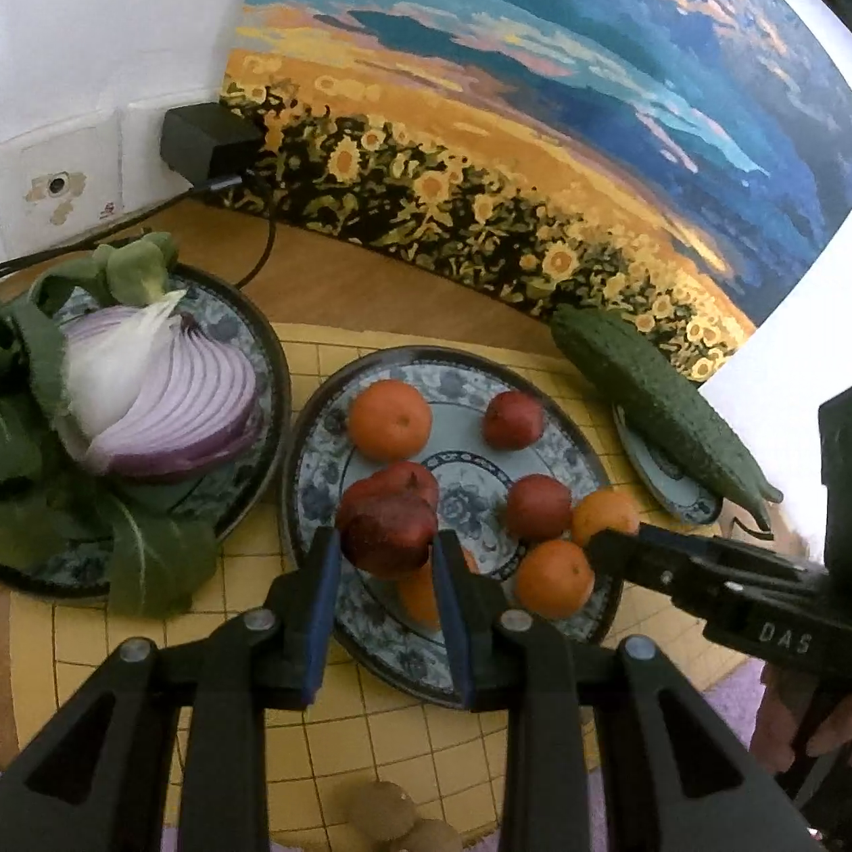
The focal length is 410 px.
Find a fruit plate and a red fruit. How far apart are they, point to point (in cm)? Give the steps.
Fruit plate: at (690, 502), depth ≈ 25.3 cm
Red fruit: at (513, 422), depth ≈ 19.3 cm
Gap across the image ≈ 18.6 cm
Depth gap = 25.3 - 19.3 = 6.0 cm
Distance = √(gap across the image² + depth gap²) = √(18.6² + 6.0²) = 19.5 cm
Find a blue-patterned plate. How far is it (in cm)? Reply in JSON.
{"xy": [224, 493], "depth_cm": 14.5}
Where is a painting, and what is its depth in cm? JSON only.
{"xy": [656, 148], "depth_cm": 18.1}
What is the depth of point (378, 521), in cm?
11.7
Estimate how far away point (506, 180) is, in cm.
23.2
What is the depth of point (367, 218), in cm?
27.2
